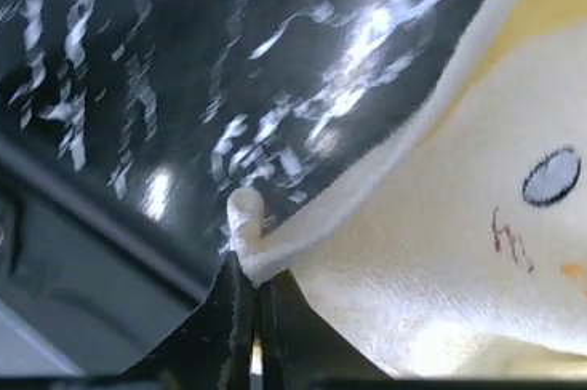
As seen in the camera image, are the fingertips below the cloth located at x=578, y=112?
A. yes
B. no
A.
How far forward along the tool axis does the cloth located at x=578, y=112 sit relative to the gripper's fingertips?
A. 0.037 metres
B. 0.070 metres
B.
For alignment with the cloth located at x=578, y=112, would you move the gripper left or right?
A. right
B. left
A.
